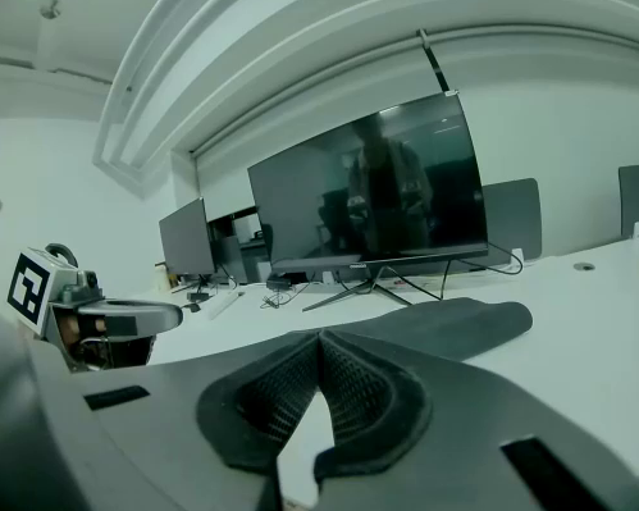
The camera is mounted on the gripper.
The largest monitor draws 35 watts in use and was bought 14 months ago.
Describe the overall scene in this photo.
A wide-angle view shows an indoor workspace with monitors standing on a desk and cables lying around them. Dark gripper parts with textured inner surfaces fill the foreground, and a device carrying a black-and-white square marker is at the left. Pipes run along the upper part of the room.

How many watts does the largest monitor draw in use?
The largest monitor draws 35 watts in use.

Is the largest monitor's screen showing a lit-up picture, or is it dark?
The screen is dark and only shows reflections.

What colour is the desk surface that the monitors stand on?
White

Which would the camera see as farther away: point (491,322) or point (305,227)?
Point (305,227), by depth.

